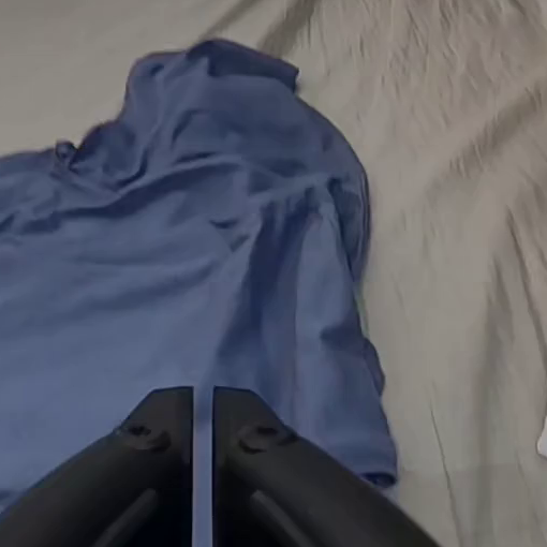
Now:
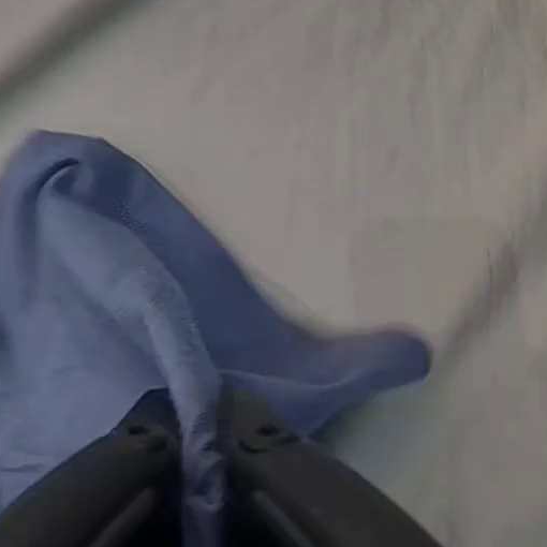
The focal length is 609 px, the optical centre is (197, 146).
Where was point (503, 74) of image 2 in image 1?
[390, 171]
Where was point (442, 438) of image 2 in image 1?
[380, 345]
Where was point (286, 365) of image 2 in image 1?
[284, 321]
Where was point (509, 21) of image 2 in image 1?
[392, 143]
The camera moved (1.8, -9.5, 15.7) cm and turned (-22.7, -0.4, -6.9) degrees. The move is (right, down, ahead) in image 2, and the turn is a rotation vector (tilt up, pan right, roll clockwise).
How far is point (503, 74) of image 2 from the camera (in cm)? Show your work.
Match in image 1: (390, 171)
Lens distortion: too large to triangulate
Estimated depth ~ 22.3 cm
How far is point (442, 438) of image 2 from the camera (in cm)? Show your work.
Match in image 1: (380, 345)
Lens distortion: too large to triangulate
Estimated depth ~ 15.9 cm
